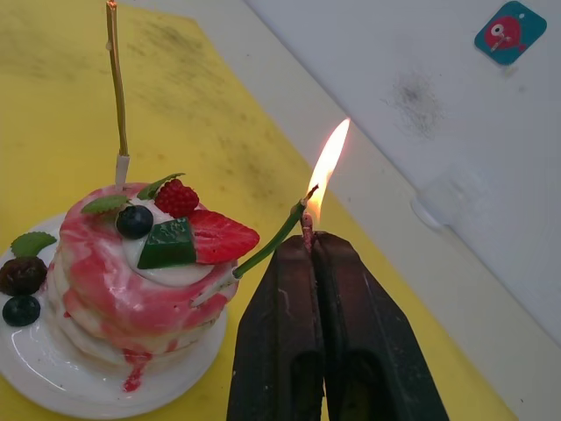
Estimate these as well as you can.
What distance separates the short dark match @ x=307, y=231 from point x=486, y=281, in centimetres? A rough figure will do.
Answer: 56 centimetres
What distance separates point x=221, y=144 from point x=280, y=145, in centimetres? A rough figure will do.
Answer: 9 centimetres
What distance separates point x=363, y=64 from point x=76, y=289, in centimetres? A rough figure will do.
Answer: 65 centimetres
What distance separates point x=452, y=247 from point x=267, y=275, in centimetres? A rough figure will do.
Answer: 56 centimetres
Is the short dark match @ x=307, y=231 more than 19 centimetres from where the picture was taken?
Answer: no
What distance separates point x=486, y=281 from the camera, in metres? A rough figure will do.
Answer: 0.55 metres
